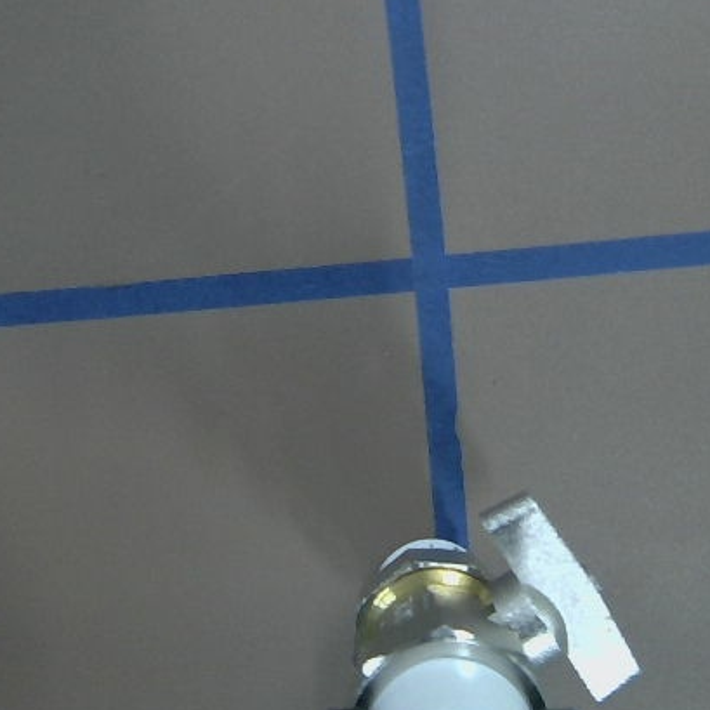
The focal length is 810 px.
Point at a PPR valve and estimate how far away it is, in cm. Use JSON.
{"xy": [455, 639], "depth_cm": 17.3}
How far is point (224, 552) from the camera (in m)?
0.25
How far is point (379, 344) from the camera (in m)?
0.24
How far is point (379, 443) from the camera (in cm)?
24.3
